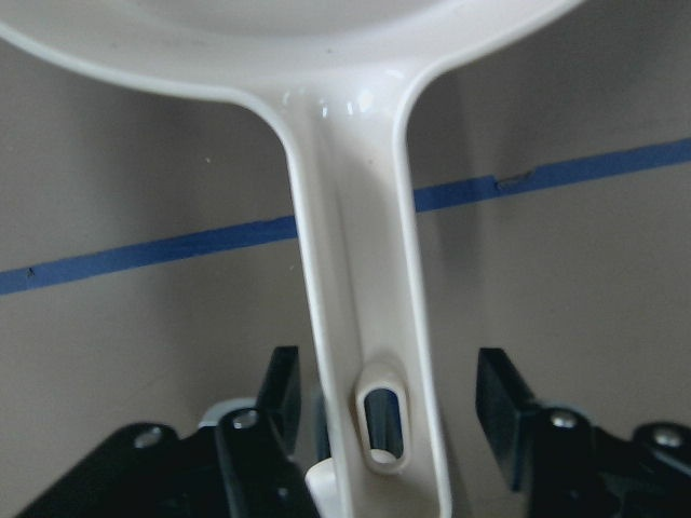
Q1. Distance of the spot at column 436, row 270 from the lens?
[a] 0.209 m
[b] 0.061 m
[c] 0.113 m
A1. a

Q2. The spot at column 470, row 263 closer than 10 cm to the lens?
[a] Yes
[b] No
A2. b

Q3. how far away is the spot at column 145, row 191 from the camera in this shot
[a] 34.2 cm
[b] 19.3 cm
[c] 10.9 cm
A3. b

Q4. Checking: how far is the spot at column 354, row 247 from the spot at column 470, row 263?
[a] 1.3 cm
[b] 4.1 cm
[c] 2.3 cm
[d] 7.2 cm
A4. d

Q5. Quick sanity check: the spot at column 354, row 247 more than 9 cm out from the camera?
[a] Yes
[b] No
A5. a

